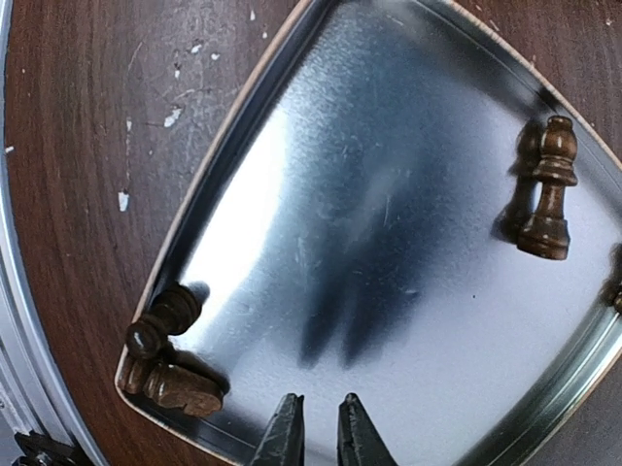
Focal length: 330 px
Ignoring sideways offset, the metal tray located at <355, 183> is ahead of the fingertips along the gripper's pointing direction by 3 centimeters.
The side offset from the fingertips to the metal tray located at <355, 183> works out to 1 centimeter right.
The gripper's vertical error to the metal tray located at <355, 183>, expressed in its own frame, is 6 centimeters up.
